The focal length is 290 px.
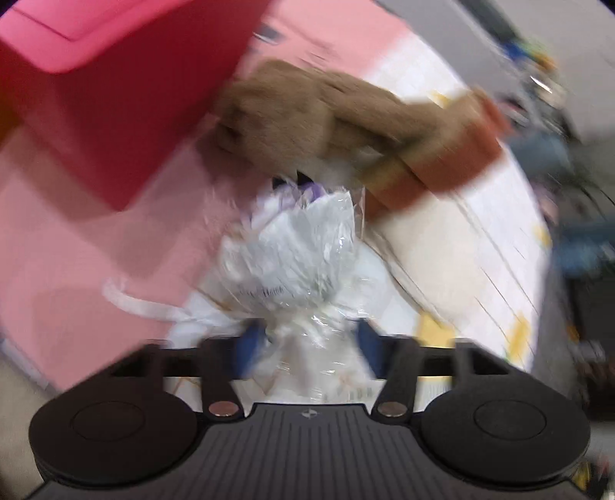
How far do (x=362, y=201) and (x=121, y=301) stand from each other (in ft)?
0.468

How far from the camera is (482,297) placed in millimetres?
234

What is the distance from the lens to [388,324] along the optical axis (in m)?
0.178

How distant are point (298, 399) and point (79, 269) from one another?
0.128m

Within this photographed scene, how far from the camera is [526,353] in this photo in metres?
0.290

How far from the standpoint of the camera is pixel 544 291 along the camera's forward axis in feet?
1.124

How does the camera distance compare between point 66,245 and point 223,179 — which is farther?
point 223,179

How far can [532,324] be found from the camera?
308mm

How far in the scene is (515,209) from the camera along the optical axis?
12.04 inches

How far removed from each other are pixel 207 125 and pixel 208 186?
0.036m

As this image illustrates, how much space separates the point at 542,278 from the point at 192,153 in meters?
0.480

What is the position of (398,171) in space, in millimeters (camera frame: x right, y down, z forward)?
(46, -44, 140)

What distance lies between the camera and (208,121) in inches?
5.45

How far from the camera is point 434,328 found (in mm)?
198

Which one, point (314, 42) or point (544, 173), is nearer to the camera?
point (314, 42)

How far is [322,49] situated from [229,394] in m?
0.233

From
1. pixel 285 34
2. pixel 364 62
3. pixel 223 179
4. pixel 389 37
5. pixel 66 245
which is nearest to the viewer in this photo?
pixel 66 245

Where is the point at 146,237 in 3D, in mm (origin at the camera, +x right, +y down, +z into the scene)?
(-74, -9, 117)

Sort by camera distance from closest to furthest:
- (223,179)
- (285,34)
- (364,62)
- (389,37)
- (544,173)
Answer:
(223,179) → (285,34) → (364,62) → (389,37) → (544,173)

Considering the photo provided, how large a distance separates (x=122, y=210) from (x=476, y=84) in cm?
161.2

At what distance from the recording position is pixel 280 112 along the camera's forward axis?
110mm

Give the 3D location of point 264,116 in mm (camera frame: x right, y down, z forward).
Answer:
(-19, -59, 111)
